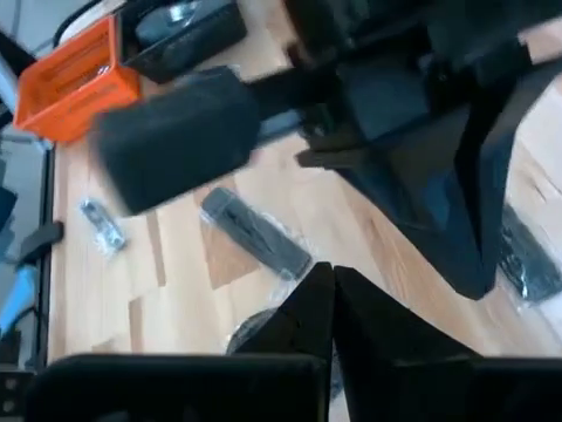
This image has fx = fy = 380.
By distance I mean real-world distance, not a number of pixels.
Distance (the point at (501, 310), the point at (274, 232)): 17cm
the point at (501, 310) distance from viewpoint: 23cm
the point at (186, 251) z-depth: 35cm
